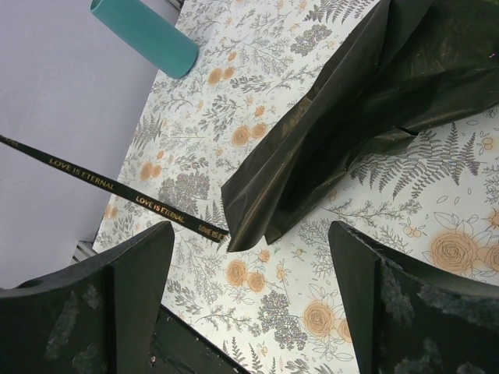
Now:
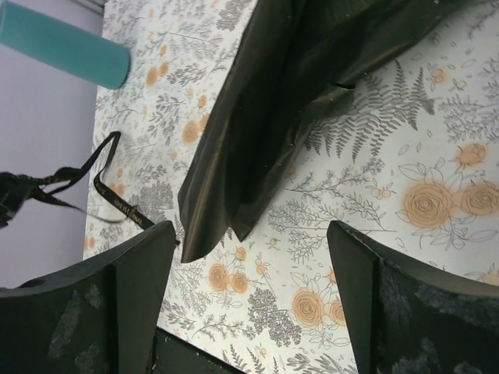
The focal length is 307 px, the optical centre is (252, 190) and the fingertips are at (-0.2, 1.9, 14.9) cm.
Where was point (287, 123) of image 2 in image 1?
[344, 150]
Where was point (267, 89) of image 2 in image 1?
[338, 117]
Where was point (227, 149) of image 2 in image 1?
[291, 160]
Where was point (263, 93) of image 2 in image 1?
[333, 120]
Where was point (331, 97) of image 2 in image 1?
[393, 137]
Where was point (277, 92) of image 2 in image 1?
[342, 121]
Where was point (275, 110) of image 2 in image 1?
[335, 136]
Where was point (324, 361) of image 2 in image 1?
[323, 371]
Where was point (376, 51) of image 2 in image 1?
[444, 109]
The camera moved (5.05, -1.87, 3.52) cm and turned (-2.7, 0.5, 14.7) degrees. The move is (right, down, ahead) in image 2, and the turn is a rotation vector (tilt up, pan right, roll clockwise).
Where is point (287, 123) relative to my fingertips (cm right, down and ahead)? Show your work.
Same point in image 1: (344, 150)
Lens distortion: small
Without the rotation = (344, 150) rotated by (2.7, -0.5, -14.7) degrees = (327, 114)
Shift in x = 327 - 287 = 40 px
Pixels from centre = 327 - 252 = 75 px
Depth = (focal length × move right - pixels from centre × move ahead) / shift = (307 × 5.05 - 75 × 3.52) / 40 = (1550.35 - 264) / 40 = 1286.35 / 40 = 32.2 cm
Right of the camera = (x - centre x) × depth / focal length = (287 - 252) × 32.2 / 307 = 3.7 cm
Down from the camera = (y - centre y) × depth / focal length = (123 - 190) × 32.2 / 307 = -7.0 cm
Offset = (right, down, depth) - fingertips = (3.7, -7.0, 32.2) - (-0.2, 1.9, 14.9) = (3.9, -8.9, 17.3) cm
Would closing now pinch that exact spot? no
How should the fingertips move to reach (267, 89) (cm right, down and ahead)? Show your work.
Same point in image 1: (338, 117)
Lens distortion: small
Without the rotation = (338, 117) rotated by (2.7, -0.5, -14.7) degrees = (313, 82)
Shift in x = 313 - 267 = 46 px
Pixels from centre = 313 - 252 = 61 px
Depth = (focal length × move right - pixels from centre × move ahead) / shift = (307 × 5.05 - 61 × 3.52) / 46 = (1550.35 - 214.72) / 46 = 1335.63 / 46 = 29.0 cm
Right of the camera = (x - centre x) × depth / focal length = (267 - 252) × 29.0 / 307 = 1.4 cm
Down from the camera = (y - centre y) × depth / focal length = (89 - 190) × 29.0 / 307 = -9.5 cm
Offset = (right, down, depth) - fingertips = (1.4, -9.5, 29.0) - (-0.2, 1.9, 14.9) = (1.6, -11.4, 14.1) cm
Would closing now pinch that exact spot? no
